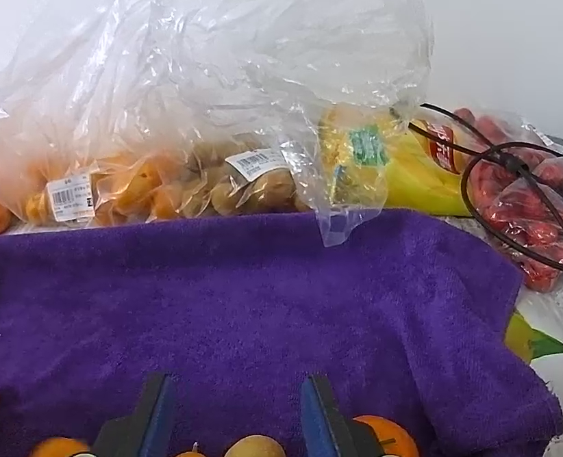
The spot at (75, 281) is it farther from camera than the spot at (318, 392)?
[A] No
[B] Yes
B

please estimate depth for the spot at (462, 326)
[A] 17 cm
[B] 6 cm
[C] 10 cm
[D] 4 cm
A

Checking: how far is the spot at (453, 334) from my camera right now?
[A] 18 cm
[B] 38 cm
A

